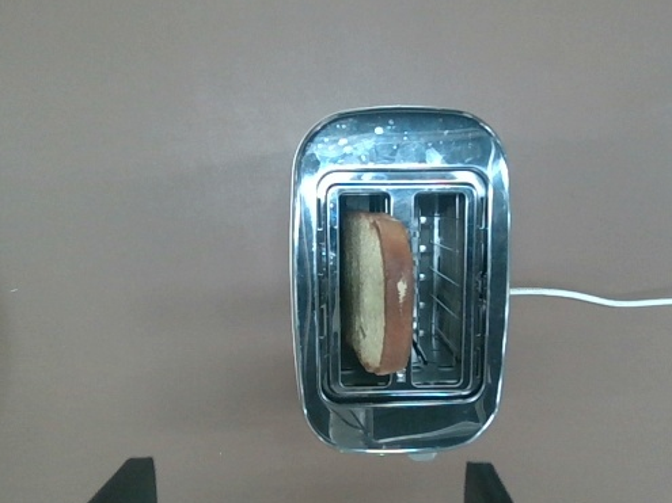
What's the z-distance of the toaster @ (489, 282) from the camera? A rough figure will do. It's 37 centimeters away.
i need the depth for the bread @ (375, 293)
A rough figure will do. Looks like 33 centimeters.
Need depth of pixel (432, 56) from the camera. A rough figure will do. Close to 53 centimeters.
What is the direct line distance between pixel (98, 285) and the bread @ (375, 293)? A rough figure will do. It comes to 35 centimeters.
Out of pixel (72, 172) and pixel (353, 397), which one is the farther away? Farther: pixel (72, 172)
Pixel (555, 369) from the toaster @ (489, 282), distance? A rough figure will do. It comes to 26 centimeters.
